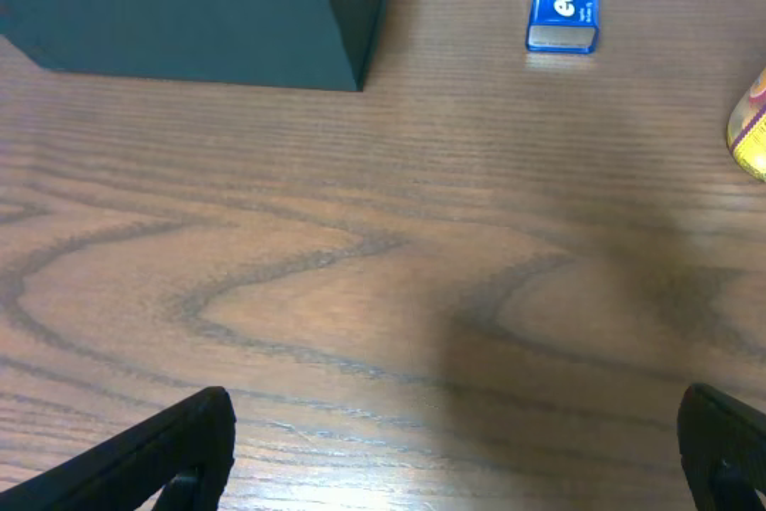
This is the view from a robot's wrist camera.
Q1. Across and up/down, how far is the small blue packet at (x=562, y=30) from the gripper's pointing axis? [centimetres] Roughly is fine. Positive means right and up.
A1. (6, 8)

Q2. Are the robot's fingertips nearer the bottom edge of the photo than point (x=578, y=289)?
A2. yes

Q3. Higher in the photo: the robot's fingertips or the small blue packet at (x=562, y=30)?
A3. the small blue packet at (x=562, y=30)

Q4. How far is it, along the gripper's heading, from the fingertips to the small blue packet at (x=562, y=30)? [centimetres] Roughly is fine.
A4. 21

